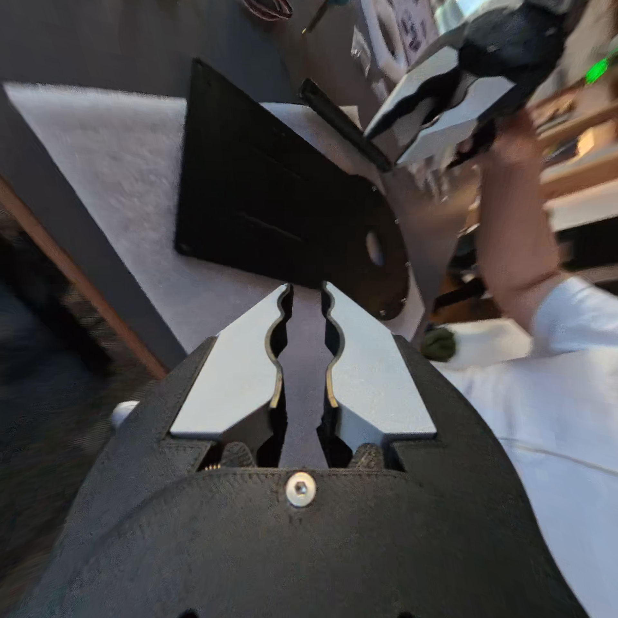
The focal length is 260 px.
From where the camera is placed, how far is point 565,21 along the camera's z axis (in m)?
0.200

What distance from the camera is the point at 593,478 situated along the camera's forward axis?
20.8 cm

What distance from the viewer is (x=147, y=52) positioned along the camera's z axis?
0.467 feet

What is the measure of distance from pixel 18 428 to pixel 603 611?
47.74 inches

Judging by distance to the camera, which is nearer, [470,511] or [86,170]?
[470,511]

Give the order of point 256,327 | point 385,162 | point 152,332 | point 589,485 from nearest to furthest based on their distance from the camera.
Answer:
point 256,327 < point 152,332 < point 589,485 < point 385,162

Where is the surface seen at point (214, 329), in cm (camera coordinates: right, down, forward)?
(-5.3, 1.1, 14.5)

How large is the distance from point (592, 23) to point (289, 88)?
8.091 meters

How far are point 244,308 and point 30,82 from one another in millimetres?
129

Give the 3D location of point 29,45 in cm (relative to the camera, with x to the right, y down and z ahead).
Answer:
(-11.5, -10.9, 10.7)

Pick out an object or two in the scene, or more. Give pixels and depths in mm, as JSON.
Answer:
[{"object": "black rod", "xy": [341, 120], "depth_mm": 255}, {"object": "flat black plate", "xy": [267, 207], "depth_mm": 182}, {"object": "grey felt mat", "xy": [100, 150], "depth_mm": 118}]

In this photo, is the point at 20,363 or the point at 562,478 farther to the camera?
the point at 20,363

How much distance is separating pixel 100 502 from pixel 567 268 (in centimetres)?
576.0

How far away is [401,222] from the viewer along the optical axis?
0.374 m

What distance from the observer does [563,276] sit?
349 millimetres

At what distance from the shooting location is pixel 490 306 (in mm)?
4201

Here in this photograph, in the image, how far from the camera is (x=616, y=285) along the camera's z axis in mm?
3892

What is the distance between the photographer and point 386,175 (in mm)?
357
